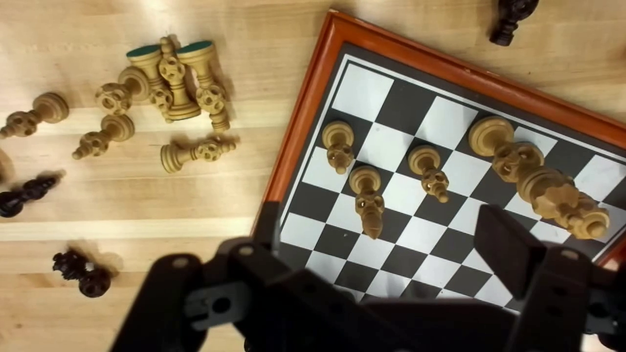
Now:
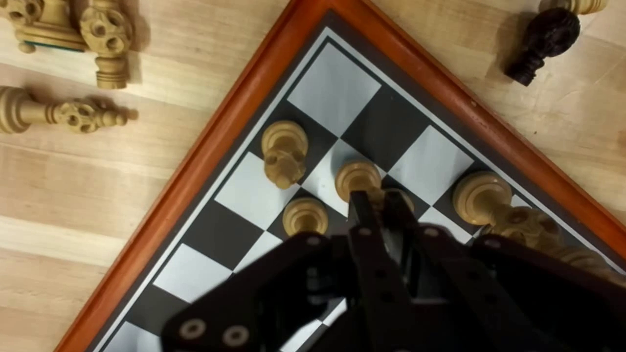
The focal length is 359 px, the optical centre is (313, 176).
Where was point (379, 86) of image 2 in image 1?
[393, 81]
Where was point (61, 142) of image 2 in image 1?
[200, 167]
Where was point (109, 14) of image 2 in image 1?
[210, 89]
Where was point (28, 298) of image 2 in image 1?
hidden
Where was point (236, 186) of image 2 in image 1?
[313, 170]
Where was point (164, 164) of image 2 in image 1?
[264, 165]
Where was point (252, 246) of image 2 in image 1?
[334, 205]
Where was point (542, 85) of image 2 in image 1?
[526, 36]
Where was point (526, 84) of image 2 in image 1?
[507, 45]
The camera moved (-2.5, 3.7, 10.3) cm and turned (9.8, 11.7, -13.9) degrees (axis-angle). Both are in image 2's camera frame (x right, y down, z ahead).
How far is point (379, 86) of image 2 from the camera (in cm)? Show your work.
Match in image 1: (393, 81)
Lens distortion: small
Without the rotation = (393, 81) rotated by (-9.8, -11.7, 13.9) degrees = (330, 158)
Disparity in y = 158 − 86 = 72 px
Pixels from centre = 158 − 176 = -18 px
Depth = (focal length × move down − pixels from centre × move ahead) / disparity = (359 × 3.7 − (-18) × 10.3) / 72 = (1328.3 − (-185.4)) / 72 = 1513.7 / 72 = 21.0 cm
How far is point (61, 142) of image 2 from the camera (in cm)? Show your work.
Match in image 1: (200, 167)
Lens distortion: small
Without the rotation = (200, 167) rotated by (-9.8, -11.7, 13.9) degrees = (111, 191)
Disparity in x = 111 − 61 = 50 px
Pixels from centre = 111 − 313 = -202 px
Depth = (focal length × move right − pixels from centre × move ahead) / disparity = (359 × (-2.5) − (-202) × 10.3) / 50 = (-897.5 − (-2080.6)) / 50 = 1183.1 / 50 = 23.7 cm
